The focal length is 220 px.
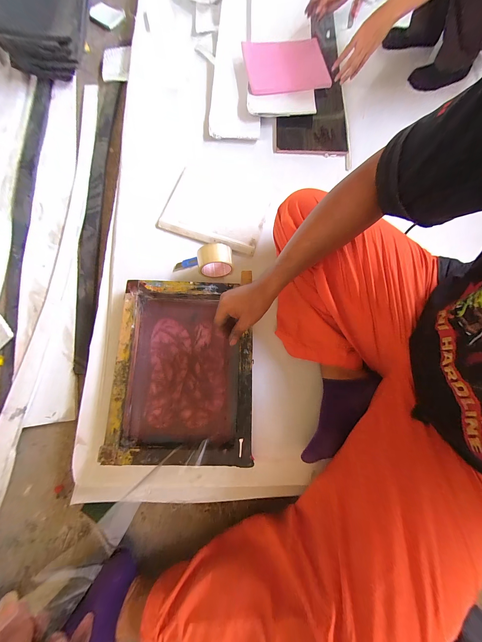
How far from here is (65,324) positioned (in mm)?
596

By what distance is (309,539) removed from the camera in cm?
38.9

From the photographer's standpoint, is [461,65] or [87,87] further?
[87,87]

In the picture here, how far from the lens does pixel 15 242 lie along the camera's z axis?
653 millimetres

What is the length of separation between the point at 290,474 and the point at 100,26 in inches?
64.25

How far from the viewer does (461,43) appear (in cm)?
64.7

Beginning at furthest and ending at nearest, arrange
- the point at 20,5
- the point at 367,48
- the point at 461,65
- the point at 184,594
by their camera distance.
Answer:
the point at 20,5, the point at 461,65, the point at 367,48, the point at 184,594

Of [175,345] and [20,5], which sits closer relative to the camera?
[175,345]

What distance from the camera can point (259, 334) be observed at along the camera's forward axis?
547 mm

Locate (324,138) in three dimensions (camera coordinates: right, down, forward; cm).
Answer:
(28.5, -62.4, 75.0)

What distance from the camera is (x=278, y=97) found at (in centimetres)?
68.9

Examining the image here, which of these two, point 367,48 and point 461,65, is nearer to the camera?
point 367,48

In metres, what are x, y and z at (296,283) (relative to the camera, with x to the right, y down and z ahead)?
(0.121, -0.080, 0.475)

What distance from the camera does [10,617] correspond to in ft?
0.566

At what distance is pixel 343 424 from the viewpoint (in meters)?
0.456

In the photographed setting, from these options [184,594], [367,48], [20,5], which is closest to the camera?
[184,594]

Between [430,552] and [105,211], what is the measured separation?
104.8cm

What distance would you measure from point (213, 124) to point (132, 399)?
2.709 ft

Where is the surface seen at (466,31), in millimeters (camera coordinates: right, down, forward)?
(640, -823, 624)

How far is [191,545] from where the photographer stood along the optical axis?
47.6 cm

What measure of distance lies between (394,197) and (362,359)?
30.0 cm

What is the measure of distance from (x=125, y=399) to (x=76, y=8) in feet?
4.360

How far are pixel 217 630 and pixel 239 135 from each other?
1.101 metres
